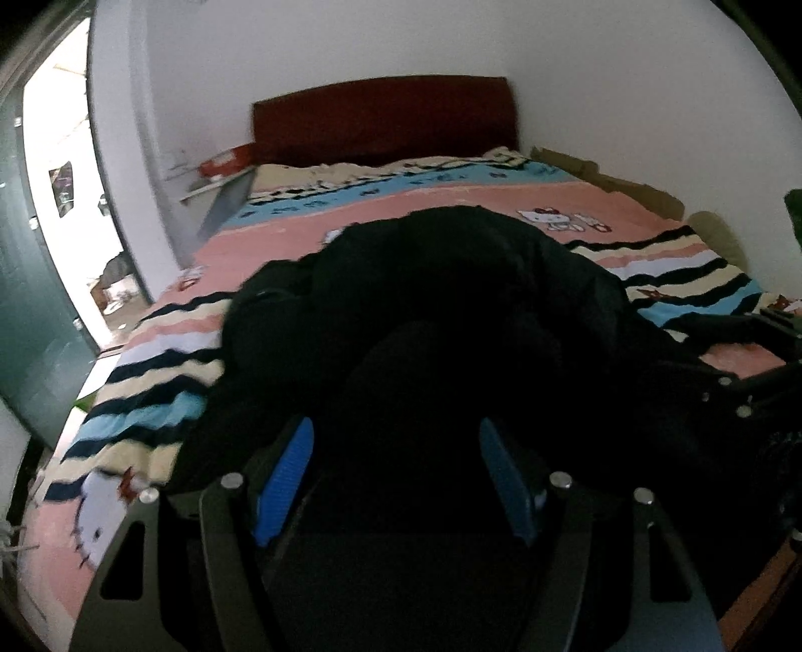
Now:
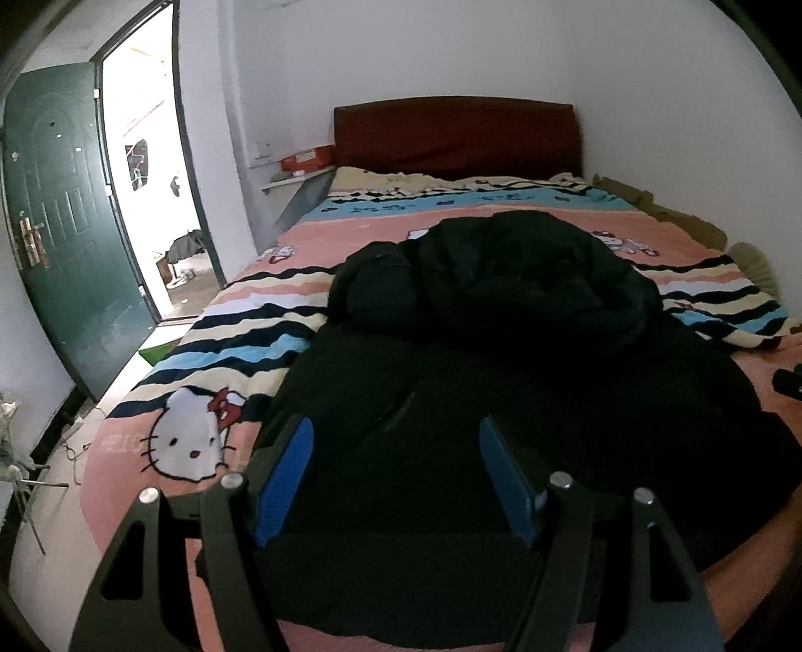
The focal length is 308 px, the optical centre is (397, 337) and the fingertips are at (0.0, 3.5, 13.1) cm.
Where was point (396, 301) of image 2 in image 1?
[287, 349]
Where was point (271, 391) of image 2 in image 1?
[166, 477]
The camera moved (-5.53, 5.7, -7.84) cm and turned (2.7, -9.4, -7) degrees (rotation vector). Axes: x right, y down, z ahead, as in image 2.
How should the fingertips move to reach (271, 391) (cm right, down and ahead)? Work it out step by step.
In image 1: (166, 477)
Lens distortion: too large to triangulate
Estimated depth ≈ 31.0 cm
Right of the camera ≈ -13.6 cm
Down from the camera ≈ 5.9 cm
Offset = (right, down, depth) - fingertips = (-13.6, 5.9, 31.0) - (0.0, 3.5, 13.1) = (-13.6, 2.4, 17.9) cm
Between the fingers? no
